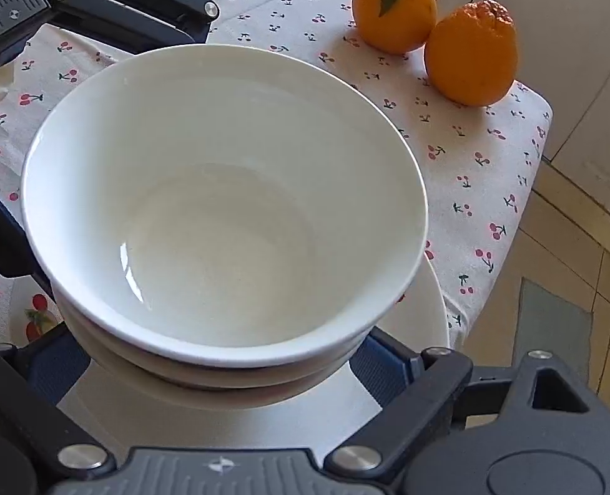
farthest of the white plate at pixel column 424, row 311 and pixel column 471, row 155: pixel column 471, row 155
farthest of pixel column 454, row 50 and pixel column 70, row 336: pixel column 454, row 50
farthest of pixel column 157, row 247 and pixel column 273, row 29: pixel column 273, row 29
spatial distance pixel column 70, row 336 to the white plate at pixel column 424, row 311: 6.0in
pixel column 258, row 55 observed depth: 5.4in
distance camera to pixel column 249, row 326: 5.2in
distance pixel column 454, row 50 to pixel column 249, row 326: 11.9in
